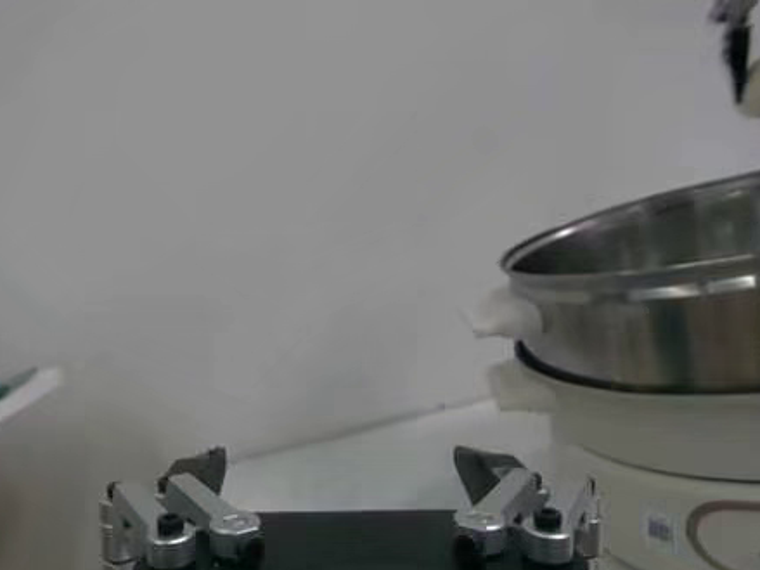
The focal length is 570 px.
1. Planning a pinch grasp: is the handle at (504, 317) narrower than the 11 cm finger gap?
Yep.
